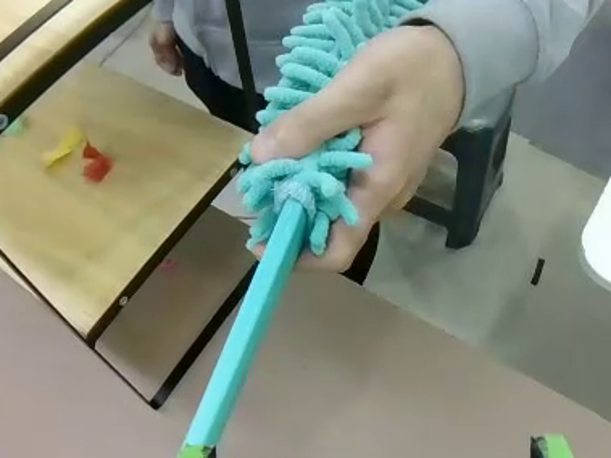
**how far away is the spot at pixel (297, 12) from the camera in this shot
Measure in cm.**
The camera sees the spot at pixel (297, 12) at a depth of 59.2 centimetres.

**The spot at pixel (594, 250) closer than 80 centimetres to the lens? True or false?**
True

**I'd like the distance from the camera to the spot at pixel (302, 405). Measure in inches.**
From the lens, the spot at pixel (302, 405) is about 19.4 inches away.

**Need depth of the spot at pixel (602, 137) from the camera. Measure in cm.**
Along the camera's viewing axis, the spot at pixel (602, 137) is 171.6 centimetres out.

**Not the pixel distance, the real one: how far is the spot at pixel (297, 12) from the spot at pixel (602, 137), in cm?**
As the crow flies, the spot at pixel (297, 12) to the spot at pixel (602, 137) is 148.6 centimetres.

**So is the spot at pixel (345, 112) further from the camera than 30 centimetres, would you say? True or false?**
False

